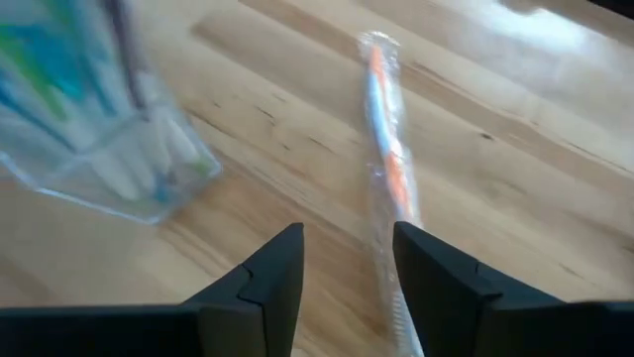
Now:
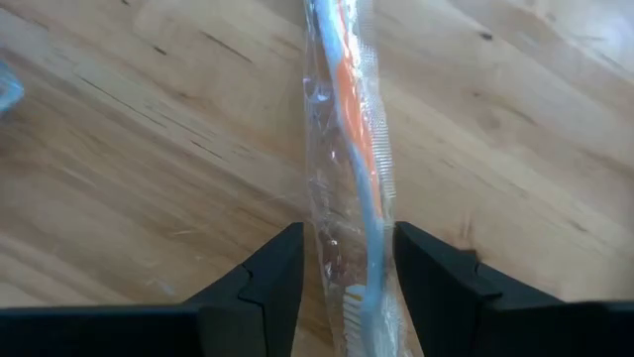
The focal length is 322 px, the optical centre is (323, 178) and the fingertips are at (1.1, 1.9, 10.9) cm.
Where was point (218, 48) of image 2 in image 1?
[318, 146]
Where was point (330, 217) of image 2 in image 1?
[383, 247]
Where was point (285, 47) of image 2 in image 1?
[356, 146]
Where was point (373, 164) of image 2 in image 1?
[410, 214]
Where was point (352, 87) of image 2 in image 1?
[396, 169]
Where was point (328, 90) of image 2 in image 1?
[382, 170]
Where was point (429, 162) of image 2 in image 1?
[448, 216]
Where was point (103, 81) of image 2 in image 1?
[258, 164]
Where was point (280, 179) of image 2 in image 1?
[352, 223]
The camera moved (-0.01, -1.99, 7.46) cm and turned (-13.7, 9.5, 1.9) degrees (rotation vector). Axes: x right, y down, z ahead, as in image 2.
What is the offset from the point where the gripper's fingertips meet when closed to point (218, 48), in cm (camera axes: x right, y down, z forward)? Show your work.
Same point in image 1: (318, 146)
Lens distortion: small
Without the rotation = (318, 146) rotated by (13.7, -9.5, -1.9) degrees = (259, 64)
Disparity in x = 259 − 218 = 41 px
Pixels from centre = 259 − 323 = -64 px
Depth = (focal length × move right − pixels from centre × move ahead) / disparity = (322 × (-0.01) − (-64) × 7.46) / 41 = (-3.22 − (-477.44)) / 41 = 474.22 / 41 = 11.6 cm
Right of the camera = (x − centre x) × depth / focal length = (218 − 323) × 11.6 / 322 = -3.8 cm
Down from the camera = (y − centre y) × depth / focal length = (48 − 178) × 11.6 / 322 = -4.7 cm
Offset = (right, down, depth) − fingertips = (-3.8, -4.7, 11.6) − (1.1, 1.9, 10.9) = (-4.9, -6.6, 0.7) cm
Would the fingertips close on that exact spot? no
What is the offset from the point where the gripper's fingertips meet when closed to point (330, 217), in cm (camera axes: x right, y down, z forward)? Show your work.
Same point in image 1: (383, 247)
Lens distortion: small
Without the rotation = (383, 247) rotated by (13.7, -9.5, -1.9) degrees = (329, 167)
Disparity in y = 167 − 217 = -50 px
Pixels from centre = 167 − 178 = -11 px
Depth = (focal length × move down − pixels from centre × move ahead) / disparity = (322 × (-1.99) − (-11) × 7.46) / (-50) = (-640.78 − (-82.06)) / (-50) = -558.72 / (-50) = 11.2 cm
Right of the camera = (x − centre x) × depth / focal length = (330 − 323) × 11.2 / 322 = 0.2 cm
Down from the camera = (y − centre y) × depth / focal length = (217 − 178) × 11.2 / 322 = 1.4 cm
Offset = (right, down, depth) − fingertips = (0.2, 1.4, 11.2) − (1.1, 1.9, 10.9) = (-0.9, -0.5, 0.3) cm
Would the fingertips close on that exact spot? yes
